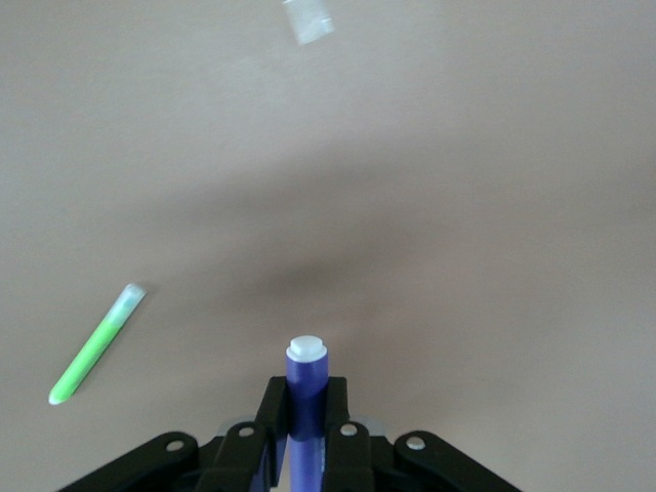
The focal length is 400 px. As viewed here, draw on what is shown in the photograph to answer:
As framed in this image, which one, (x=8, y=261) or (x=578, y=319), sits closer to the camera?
(x=8, y=261)

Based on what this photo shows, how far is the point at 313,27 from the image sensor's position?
0.912 ft

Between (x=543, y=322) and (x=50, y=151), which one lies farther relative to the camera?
(x=543, y=322)

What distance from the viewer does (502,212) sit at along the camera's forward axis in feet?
1.10

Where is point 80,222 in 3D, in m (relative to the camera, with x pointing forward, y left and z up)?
(0.308, 0.196, 0.022)

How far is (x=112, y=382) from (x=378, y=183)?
294 millimetres

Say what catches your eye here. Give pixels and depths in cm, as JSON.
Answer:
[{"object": "light green pen", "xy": [97, 344], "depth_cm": 33.6}, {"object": "purple pen", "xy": [304, 384], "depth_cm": 14.6}]

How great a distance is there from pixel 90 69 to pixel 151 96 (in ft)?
0.14

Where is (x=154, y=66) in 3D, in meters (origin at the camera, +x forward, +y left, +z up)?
(0.277, 0.125, 0.130)

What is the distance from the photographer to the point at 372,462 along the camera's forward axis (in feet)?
0.35

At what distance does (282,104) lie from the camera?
0.29 m

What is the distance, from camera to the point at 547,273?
0.36 metres

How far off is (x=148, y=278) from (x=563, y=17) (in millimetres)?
378

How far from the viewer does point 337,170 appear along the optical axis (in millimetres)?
312

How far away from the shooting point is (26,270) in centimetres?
31.6

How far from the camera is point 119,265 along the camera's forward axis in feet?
1.05

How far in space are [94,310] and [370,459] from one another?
309 mm

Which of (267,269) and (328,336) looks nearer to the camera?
(267,269)
